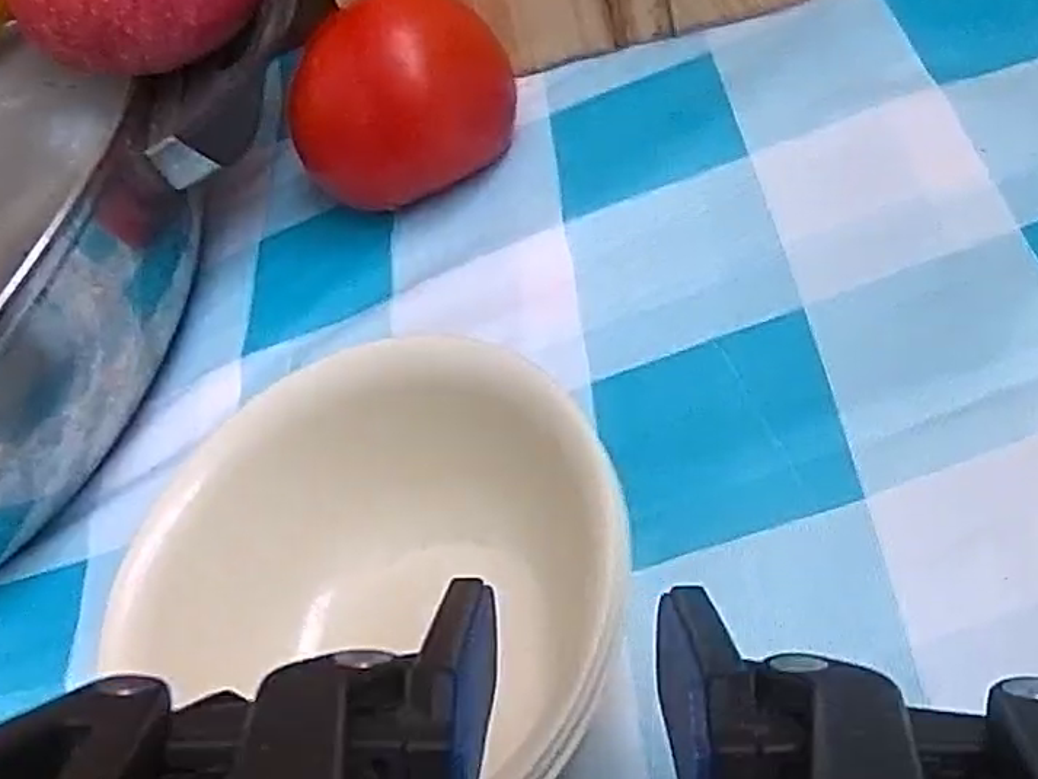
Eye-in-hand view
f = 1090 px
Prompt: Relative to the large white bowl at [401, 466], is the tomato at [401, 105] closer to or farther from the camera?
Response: farther

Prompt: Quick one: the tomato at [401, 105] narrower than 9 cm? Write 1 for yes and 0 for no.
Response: 1

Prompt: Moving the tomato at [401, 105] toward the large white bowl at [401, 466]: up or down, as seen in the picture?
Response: down

